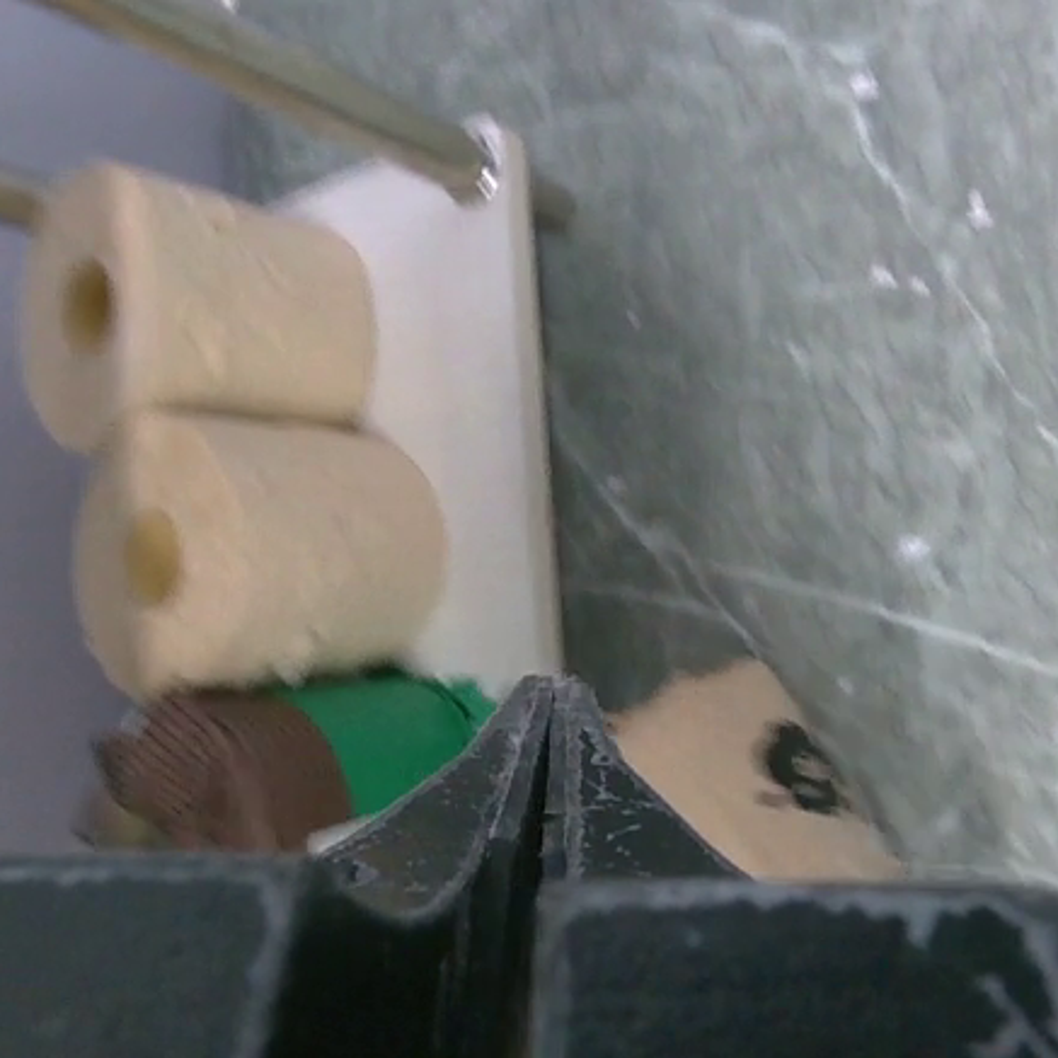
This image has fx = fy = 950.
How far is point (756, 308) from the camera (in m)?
0.407
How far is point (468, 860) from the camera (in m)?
0.078
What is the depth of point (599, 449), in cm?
45.4
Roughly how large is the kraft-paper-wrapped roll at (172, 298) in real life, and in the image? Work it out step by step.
Real span ≈ 14.7 cm
Edge pixels: (22, 317), (365, 274)
Span in the image = √((365 - 22)² + (317 - 274)²) = 346 px
